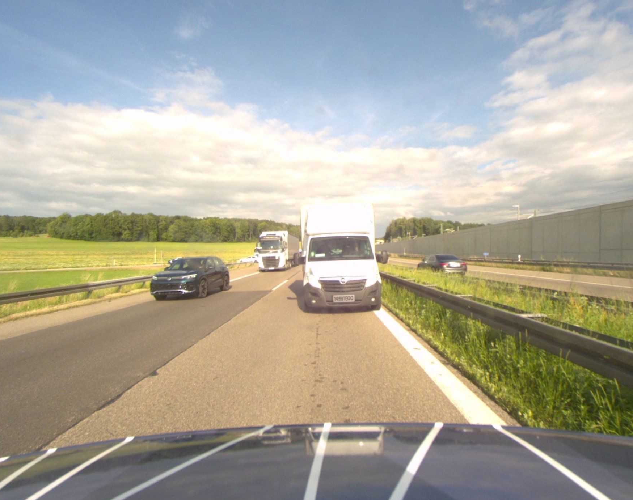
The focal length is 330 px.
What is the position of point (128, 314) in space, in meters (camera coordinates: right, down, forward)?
(-5.80, 2.00, 10.39)

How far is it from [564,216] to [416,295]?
115ft

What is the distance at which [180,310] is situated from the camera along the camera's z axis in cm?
1078

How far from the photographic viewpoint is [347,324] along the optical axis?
759 centimetres

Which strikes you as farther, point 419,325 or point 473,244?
point 473,244

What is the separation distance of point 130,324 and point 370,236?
6.88m

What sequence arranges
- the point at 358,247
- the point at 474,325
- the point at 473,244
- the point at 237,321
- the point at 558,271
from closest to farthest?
the point at 474,325 → the point at 237,321 → the point at 358,247 → the point at 558,271 → the point at 473,244

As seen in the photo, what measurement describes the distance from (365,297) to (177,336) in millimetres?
4371

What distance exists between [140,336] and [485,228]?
53506mm

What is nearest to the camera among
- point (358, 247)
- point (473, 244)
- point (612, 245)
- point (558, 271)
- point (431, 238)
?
point (358, 247)

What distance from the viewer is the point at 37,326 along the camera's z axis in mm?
9054

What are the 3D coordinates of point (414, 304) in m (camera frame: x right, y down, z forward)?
(2.48, 1.38, 8.12)

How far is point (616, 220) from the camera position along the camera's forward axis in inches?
1081

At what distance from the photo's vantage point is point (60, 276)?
48.7 metres

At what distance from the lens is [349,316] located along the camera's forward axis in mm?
8556

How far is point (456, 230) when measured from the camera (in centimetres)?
6247

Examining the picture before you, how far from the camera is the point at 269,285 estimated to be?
18.2m

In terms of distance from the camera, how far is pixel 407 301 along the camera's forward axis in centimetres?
830

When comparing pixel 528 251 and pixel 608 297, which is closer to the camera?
pixel 608 297

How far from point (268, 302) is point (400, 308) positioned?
5.29 metres

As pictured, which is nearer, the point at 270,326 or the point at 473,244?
the point at 270,326

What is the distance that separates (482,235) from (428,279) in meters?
47.1

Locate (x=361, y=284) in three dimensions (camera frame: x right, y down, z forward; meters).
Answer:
(1.16, 0.88, 8.23)
